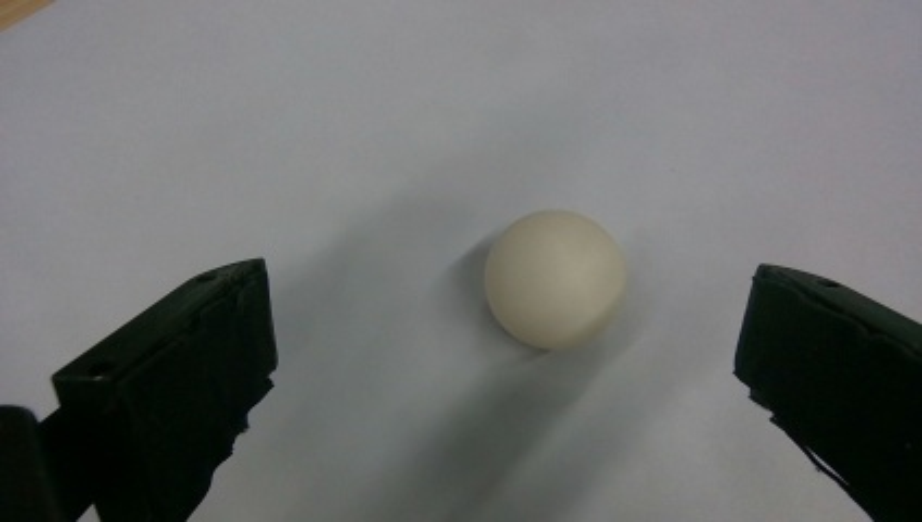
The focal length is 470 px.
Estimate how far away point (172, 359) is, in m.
0.063
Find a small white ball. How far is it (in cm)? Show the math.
Location: (555, 281)
Edge pixels: (483, 280), (625, 280)
Size in the image = 625 - 483 = 142 px
Actual size: about 3.9 cm
Distance = focal length * actual size / size in the image = 470 * 3.9 / 142 = 12.9 cm
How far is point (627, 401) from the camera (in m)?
0.144
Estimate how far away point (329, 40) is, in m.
0.198
